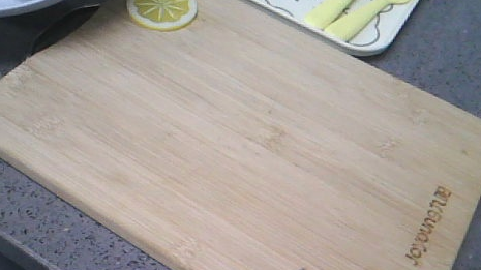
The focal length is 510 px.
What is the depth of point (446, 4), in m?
0.509
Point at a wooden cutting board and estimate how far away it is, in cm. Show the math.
Position in the image: (249, 153)
Endpoints: (35, 55), (451, 264)
Size in pixels = √((451 - 35)² + (264 - 55)²) = 466 px
True size ≈ 32.6 cm
Distance from the camera = focal length × true size / size in pixels = 510 × 32.6 / 466 = 35.7 cm
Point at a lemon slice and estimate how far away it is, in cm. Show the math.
Position in the image: (157, 5)
Endpoints: (127, 6), (196, 6)
Size in pixels = 196 - 127 = 69 px
True size ≈ 5.7 cm
Distance from the camera = focal length × true size / size in pixels = 510 × 5.7 / 69 = 42.1 cm
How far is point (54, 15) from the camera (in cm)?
43.5
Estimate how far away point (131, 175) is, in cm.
33.7
